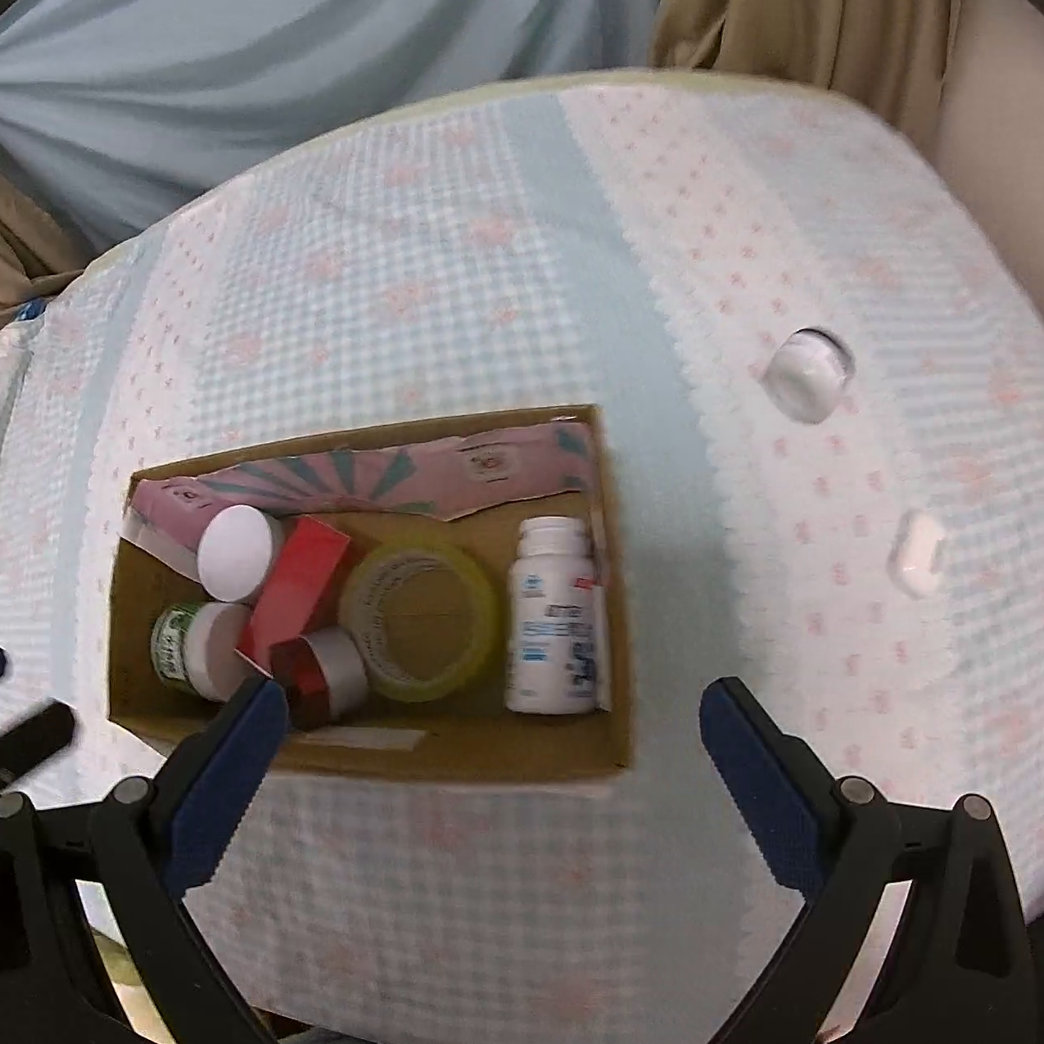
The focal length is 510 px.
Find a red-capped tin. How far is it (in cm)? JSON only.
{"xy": [317, 679], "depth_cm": 27.1}
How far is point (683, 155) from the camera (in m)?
0.376
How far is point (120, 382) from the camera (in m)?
0.475
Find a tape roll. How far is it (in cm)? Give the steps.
Pixel: (419, 621)
Endpoints: (386, 543), (460, 691)
Span in pixels = √((460 − 386)² + (691 − 543)²) = 165 px
Physical span ≈ 10.2 cm
Distance from the camera = focal length × physical span / span in pixels = 510 × 10.2 / 165 = 31.5 cm
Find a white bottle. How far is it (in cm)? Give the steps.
Pixel: (558, 617)
Endpoints: (550, 714), (557, 517)
Span in pixels = √((557 − 550)² + (714 − 517)²) = 197 px
Physical span ≈ 10.5 cm
Distance from the camera = focal length × physical span / span in pixels = 510 × 10.5 / 197 = 27.2 cm
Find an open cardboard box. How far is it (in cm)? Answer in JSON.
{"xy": [489, 761], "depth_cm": 20.8}
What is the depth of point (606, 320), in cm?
34.7
